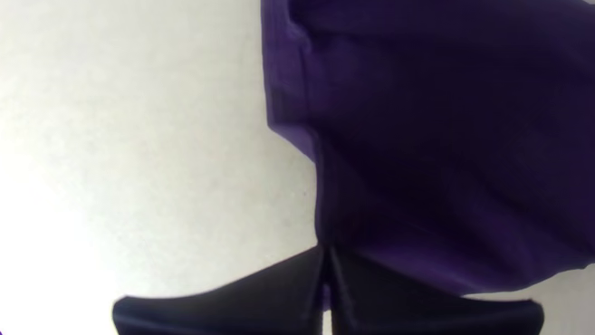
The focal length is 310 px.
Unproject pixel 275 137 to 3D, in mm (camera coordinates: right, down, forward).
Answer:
(-11, -16, 162)

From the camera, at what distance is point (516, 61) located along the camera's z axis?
17.5 cm

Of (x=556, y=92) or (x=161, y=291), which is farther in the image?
(x=556, y=92)

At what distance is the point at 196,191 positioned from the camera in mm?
151

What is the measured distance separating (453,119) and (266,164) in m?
0.112

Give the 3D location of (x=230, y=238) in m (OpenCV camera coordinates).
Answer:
(-0.033, 0.035, 0.149)

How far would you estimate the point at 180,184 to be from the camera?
15.0 centimetres

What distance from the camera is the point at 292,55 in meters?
0.161

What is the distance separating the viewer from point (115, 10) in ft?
0.527

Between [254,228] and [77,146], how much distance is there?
112 millimetres

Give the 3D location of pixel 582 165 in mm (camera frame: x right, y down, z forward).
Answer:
(223, -3, 170)

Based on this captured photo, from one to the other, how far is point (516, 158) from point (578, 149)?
7.6 centimetres

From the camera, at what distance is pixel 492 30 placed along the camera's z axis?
0.577 feet

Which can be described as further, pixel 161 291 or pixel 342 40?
pixel 342 40

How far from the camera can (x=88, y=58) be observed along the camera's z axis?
153 millimetres

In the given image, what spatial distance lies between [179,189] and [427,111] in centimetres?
14.1

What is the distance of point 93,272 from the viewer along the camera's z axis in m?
0.133

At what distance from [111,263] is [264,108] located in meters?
0.117

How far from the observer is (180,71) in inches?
6.33

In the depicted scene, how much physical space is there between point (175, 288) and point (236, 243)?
4.0cm

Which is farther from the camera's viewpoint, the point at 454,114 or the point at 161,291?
the point at 454,114
